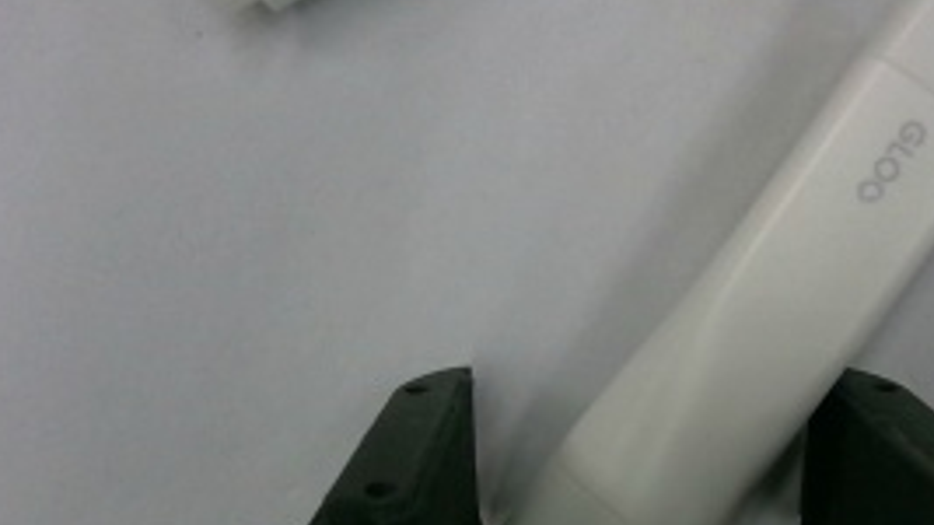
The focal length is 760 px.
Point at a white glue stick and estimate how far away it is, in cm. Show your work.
Location: (785, 320)
Opposite edges: (700, 278), (833, 381)
Apparent span = √((833 - 700)² + (381 - 278)²) = 168 px
True span ≈ 1.7 cm
Distance from the camera = focal length · true span / apparent span = 760 · 1.7 / 168 = 7.7 cm
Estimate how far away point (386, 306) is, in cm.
10.8
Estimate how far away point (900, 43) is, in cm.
8.0
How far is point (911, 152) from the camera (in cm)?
7.9
